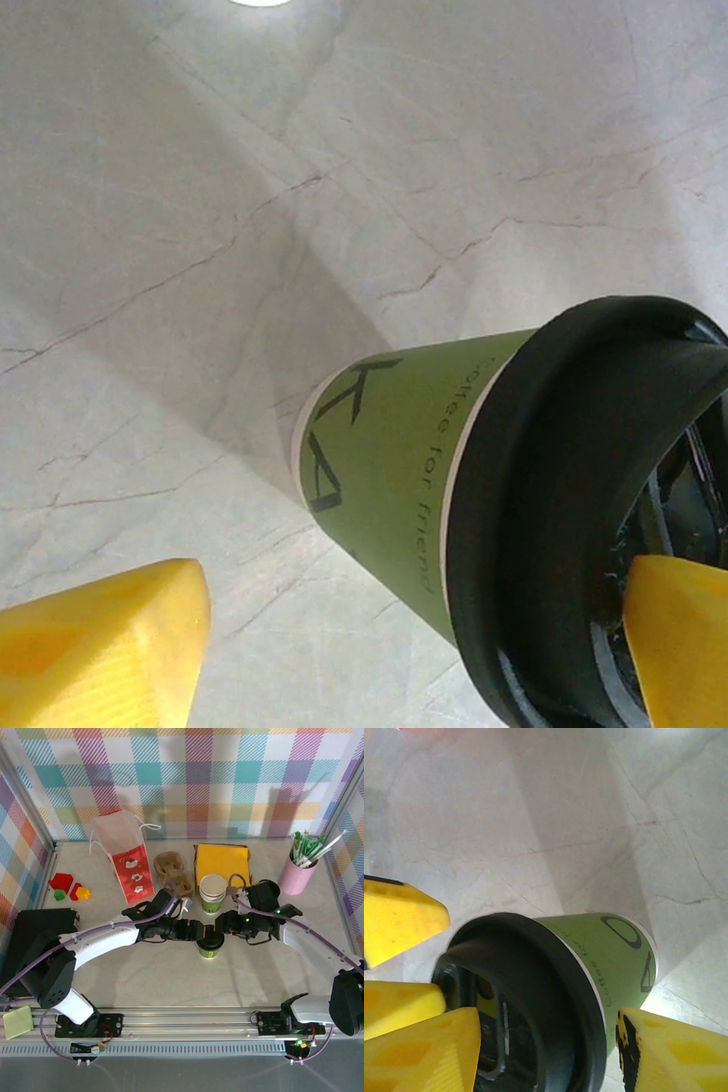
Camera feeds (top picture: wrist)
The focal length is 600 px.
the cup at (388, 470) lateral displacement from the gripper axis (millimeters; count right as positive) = -5
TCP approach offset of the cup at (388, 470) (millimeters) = 33
